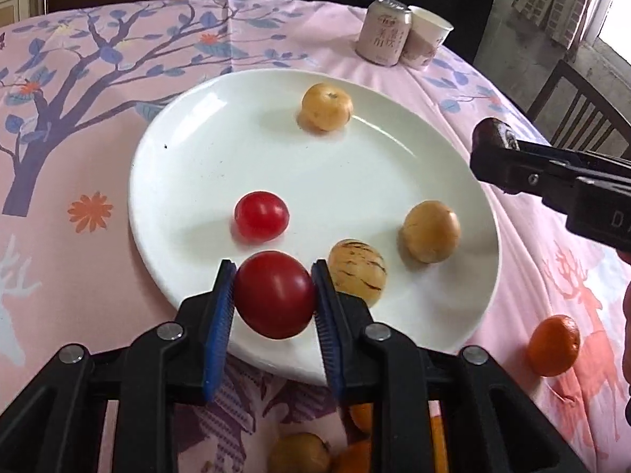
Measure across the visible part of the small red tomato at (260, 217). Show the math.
Actual span ≈ 3.2 cm
Edges: (233, 217), (289, 217)
Apparent span = 289 - 233 = 56 px
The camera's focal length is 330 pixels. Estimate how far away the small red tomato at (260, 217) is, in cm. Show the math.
Distance = focal length * actual span / apparent span = 330 * 3.2 / 56 = 18.9 cm
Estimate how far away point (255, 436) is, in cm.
12.8
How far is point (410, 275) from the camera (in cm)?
19.6
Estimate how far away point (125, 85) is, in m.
0.29
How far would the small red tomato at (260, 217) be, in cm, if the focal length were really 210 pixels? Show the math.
Distance = focal length * actual span / apparent span = 210 * 3.2 / 56 = 12.0 cm
